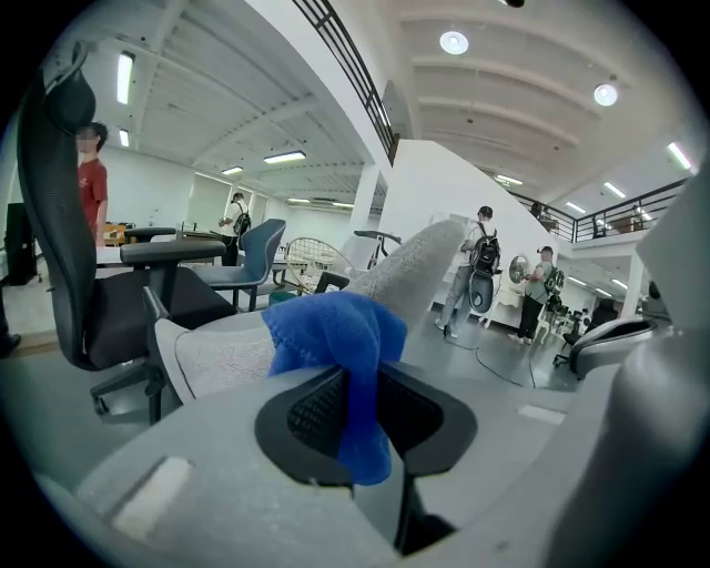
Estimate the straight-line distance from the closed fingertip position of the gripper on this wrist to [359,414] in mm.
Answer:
37

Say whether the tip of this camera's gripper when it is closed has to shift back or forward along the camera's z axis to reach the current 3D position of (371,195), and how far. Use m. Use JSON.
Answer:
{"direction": "forward", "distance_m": 2.764}

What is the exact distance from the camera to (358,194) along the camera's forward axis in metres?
2.843

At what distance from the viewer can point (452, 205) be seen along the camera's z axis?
303.3 cm

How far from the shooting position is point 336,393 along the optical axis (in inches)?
3.05

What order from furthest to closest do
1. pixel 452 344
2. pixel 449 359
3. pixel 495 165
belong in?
1. pixel 495 165
2. pixel 452 344
3. pixel 449 359

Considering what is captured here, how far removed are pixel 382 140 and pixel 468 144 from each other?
16.177 ft

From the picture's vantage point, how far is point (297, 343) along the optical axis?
89 millimetres

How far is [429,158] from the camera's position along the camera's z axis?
10.316 feet

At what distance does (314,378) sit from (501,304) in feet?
13.085

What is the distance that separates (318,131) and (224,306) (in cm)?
321.5

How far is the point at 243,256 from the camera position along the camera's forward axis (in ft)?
4.739

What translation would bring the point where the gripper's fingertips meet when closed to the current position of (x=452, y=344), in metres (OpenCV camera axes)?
(1.111, 0.685, 1.634)

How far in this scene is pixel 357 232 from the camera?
243.4 centimetres

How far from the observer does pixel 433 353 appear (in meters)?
1.484

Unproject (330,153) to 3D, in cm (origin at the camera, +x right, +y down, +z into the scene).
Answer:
(-54.9, -268.5, 301.1)

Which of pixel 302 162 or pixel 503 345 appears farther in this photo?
pixel 302 162

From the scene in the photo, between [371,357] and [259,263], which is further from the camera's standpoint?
[259,263]

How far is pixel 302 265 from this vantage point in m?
1.922

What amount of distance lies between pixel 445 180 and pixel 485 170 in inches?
217.38

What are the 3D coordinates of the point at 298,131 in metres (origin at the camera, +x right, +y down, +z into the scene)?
(-1.014, -2.665, 2.308)

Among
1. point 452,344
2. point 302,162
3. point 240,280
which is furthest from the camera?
point 302,162

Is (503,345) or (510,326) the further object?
(510,326)

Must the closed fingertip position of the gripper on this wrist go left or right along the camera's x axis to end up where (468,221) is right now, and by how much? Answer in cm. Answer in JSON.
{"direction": "right", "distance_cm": 217.1}

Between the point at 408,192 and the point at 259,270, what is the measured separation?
11.544 ft

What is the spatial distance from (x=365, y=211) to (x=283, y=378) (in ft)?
10.080

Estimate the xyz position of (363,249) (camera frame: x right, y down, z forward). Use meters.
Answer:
(0.072, -0.329, 1.680)
